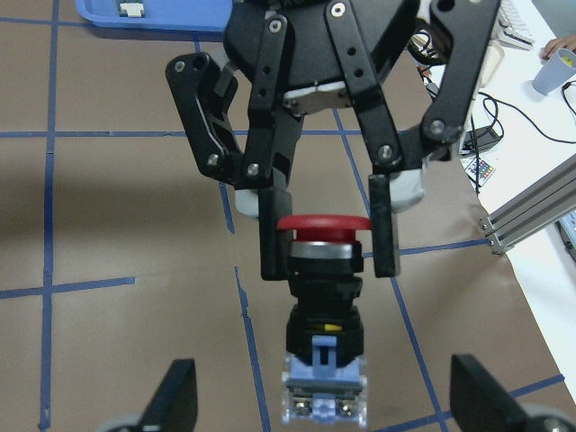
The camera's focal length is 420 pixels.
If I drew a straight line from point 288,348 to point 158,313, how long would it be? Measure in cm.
41.7
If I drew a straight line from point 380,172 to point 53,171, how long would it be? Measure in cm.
56.1
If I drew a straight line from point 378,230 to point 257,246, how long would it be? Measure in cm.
46.8
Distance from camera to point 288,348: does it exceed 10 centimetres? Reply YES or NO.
YES
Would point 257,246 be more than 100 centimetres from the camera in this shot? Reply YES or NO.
NO
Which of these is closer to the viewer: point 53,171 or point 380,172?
point 380,172
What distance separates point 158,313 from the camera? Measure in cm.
53.3
